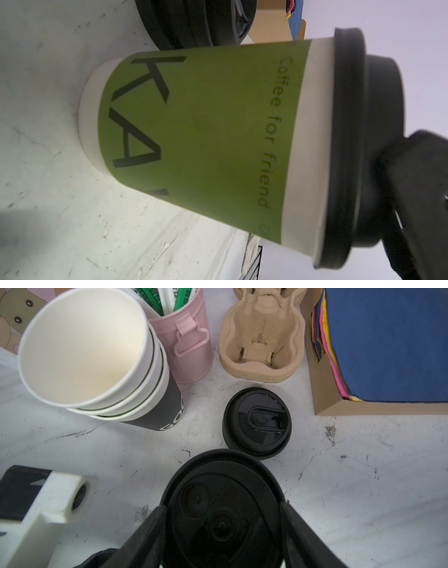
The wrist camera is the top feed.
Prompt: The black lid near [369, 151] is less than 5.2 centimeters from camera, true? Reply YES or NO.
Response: NO

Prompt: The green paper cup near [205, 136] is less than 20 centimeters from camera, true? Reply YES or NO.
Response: YES

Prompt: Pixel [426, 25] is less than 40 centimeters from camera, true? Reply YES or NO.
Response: NO

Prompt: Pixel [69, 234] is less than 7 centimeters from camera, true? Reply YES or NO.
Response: NO

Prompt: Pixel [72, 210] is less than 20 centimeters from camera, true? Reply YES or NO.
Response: YES

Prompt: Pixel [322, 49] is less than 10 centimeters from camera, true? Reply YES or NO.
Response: YES

